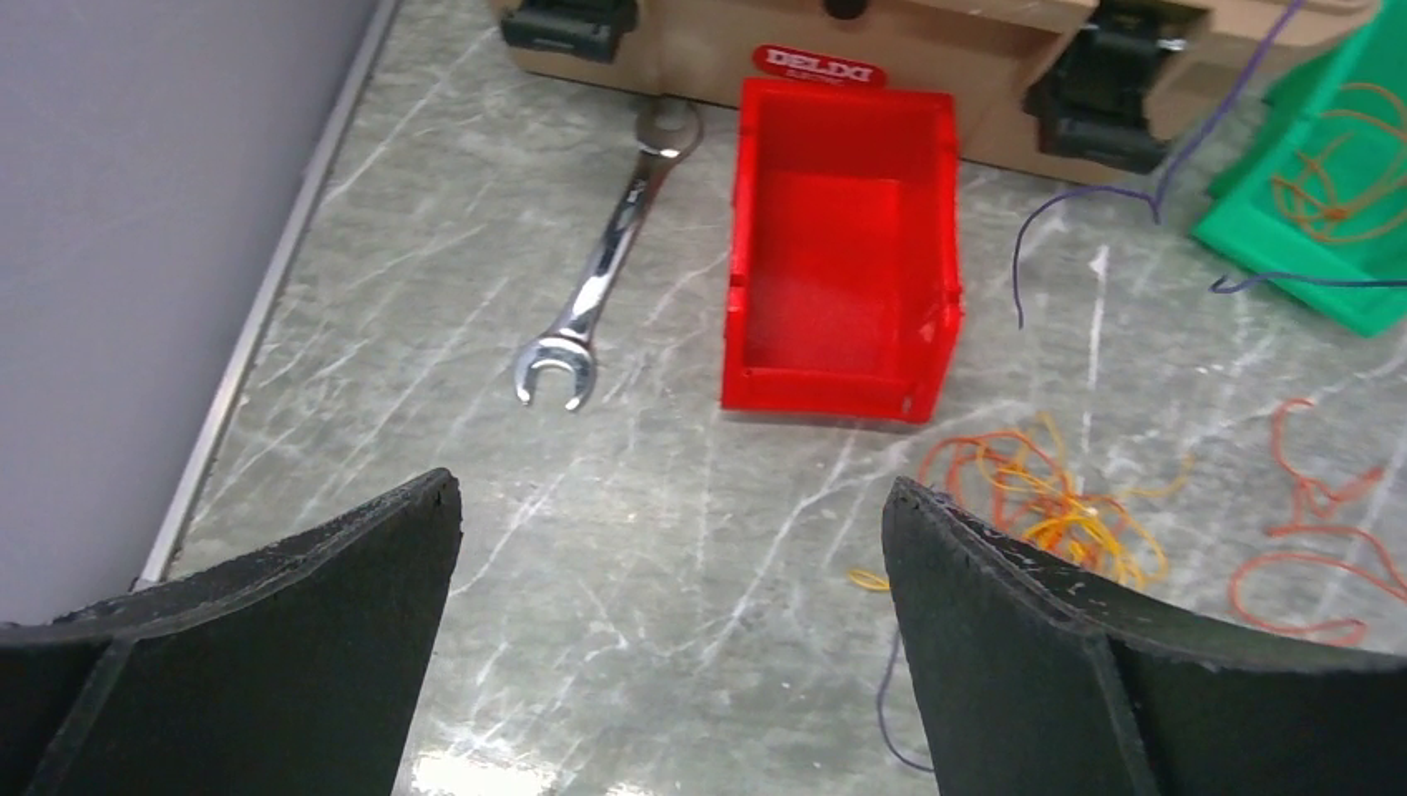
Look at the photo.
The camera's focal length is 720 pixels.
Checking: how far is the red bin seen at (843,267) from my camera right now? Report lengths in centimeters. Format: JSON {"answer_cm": 45.7}
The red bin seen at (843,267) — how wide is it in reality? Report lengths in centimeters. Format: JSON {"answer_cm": 12.0}
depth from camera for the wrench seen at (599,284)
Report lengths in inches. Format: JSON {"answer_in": 17.6}
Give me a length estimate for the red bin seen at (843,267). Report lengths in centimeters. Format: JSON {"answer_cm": 18.7}
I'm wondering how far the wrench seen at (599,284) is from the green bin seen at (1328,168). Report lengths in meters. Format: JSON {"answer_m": 0.490}
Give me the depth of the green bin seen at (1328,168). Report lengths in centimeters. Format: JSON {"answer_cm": 47.3}
